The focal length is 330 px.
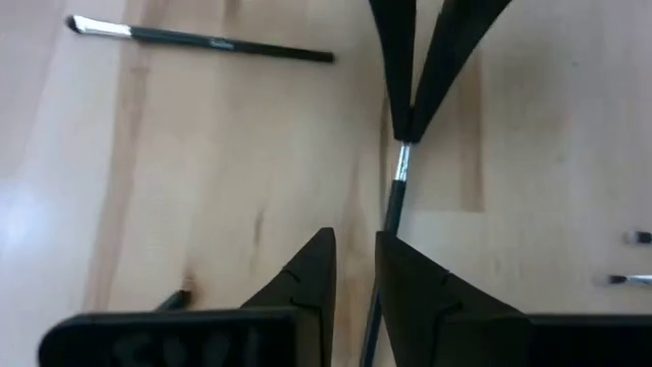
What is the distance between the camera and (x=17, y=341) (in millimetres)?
143

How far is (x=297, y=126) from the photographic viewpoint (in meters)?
0.157

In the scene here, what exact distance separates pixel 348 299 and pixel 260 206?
0.056 metres

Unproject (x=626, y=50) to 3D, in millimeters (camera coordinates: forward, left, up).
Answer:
(157, -142, 65)

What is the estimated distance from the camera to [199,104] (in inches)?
6.36

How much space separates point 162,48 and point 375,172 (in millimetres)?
126

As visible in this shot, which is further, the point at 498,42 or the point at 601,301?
the point at 498,42

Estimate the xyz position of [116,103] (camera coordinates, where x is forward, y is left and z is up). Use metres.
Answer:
(0.164, 0.106, 0.042)

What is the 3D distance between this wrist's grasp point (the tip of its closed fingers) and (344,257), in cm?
3.6

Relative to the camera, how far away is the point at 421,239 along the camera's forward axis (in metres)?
0.144

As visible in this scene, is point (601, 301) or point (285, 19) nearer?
point (601, 301)

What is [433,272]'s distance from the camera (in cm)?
7.5

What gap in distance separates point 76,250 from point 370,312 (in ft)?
0.445

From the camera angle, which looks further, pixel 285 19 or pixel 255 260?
pixel 285 19

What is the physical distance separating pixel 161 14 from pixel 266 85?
0.236 ft

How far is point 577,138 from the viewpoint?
0.149m

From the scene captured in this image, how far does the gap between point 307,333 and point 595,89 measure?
7.10 inches

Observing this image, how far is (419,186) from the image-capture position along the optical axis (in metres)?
0.148

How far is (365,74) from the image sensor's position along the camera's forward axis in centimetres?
16.1

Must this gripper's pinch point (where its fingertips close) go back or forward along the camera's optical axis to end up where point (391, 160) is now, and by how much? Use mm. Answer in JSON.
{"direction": "forward", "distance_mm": 42}

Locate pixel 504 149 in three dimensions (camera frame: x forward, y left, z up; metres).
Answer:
(0.150, -0.080, 0.017)

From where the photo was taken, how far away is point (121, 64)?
0.168 m

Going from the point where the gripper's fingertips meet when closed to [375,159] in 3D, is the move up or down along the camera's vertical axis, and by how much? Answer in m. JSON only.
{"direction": "up", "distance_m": 0.031}

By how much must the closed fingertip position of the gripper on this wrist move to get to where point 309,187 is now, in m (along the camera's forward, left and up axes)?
(0.041, 0.019, 0.019)

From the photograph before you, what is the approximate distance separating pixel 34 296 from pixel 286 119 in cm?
13.9
